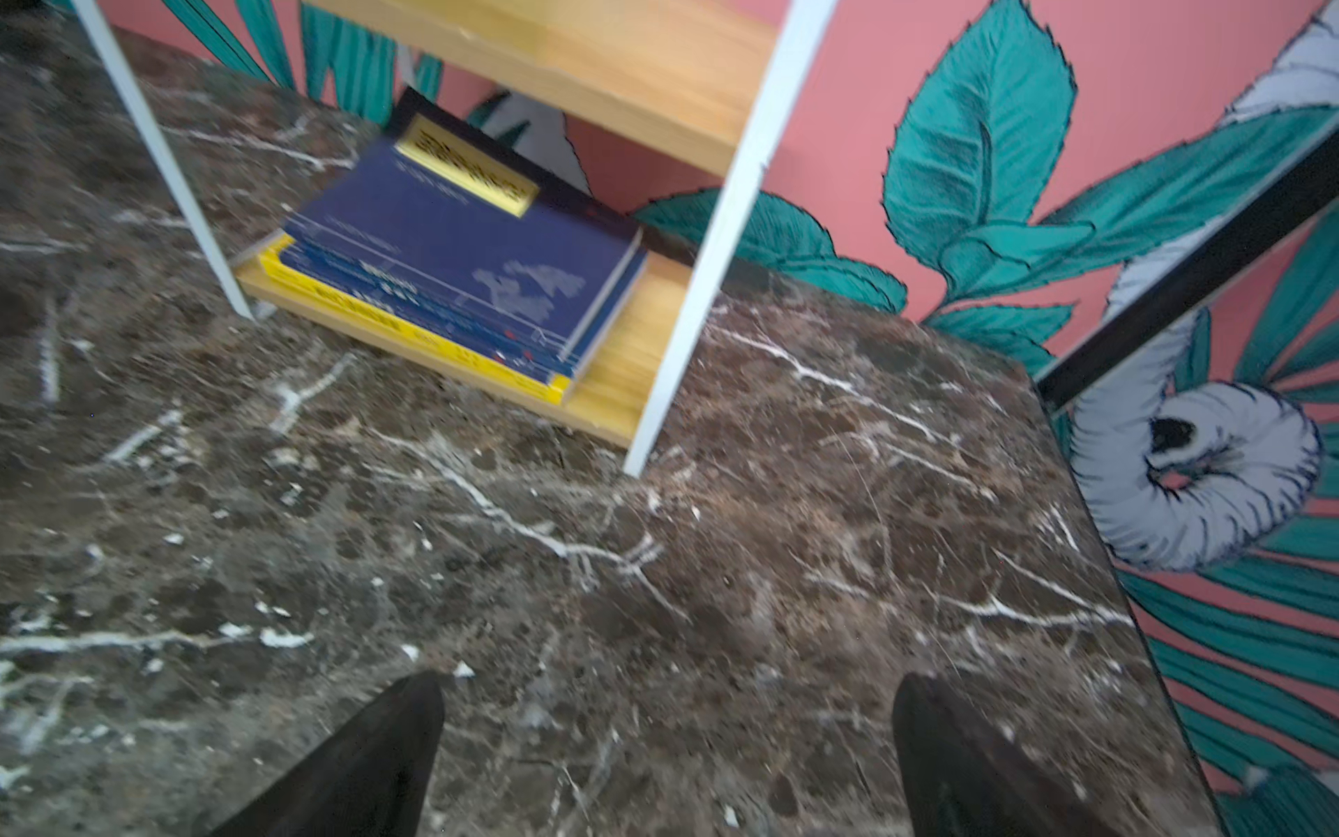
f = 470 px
[request] Which way, right or left, is the correct direction to pan the camera to centre the outermost navy book at (x=448, y=216)?
(1) left
(2) right
[reply] 1
[request] To put the yellow book at (x=341, y=306) at the image centre by sliding the object itself, should it move left or right?
(1) right
(2) left
[reply] 1
[request] Of the two upright gridlines in a rule-of-thirds overlay, which one, right or left, is more distant from the yellow book at (x=341, y=306)?
(1) left
(2) right
[reply] 2
